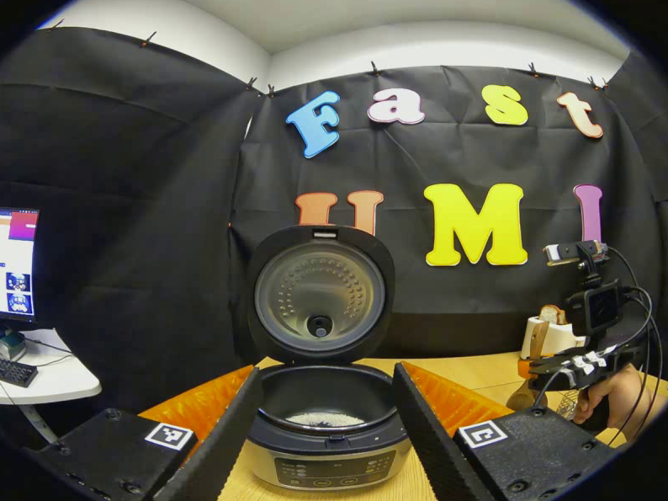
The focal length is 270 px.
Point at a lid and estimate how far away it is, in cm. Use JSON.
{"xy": [320, 269], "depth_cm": 39.7}
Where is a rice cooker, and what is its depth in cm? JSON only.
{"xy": [328, 439], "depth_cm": 21.6}
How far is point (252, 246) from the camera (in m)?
0.984
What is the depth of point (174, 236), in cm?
85.6
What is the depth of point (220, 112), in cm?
96.5
